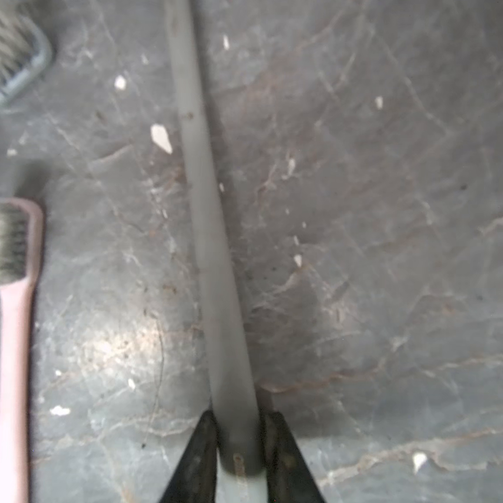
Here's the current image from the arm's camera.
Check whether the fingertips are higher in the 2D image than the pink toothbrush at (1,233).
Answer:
No.
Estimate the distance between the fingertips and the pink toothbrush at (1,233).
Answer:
About 85 millimeters.
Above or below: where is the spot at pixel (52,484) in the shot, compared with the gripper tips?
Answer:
Below.
